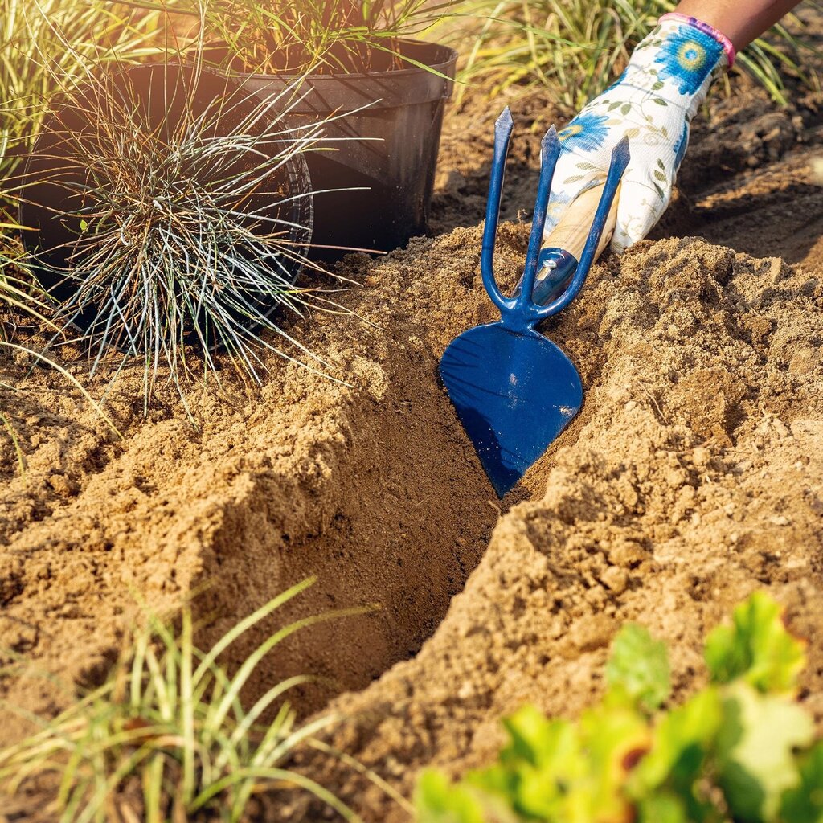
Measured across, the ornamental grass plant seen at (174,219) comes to 24.1 centimetres.
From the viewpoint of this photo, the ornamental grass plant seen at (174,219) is 74.7 centimetres away.
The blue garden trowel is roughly 7.5 centimetres across.
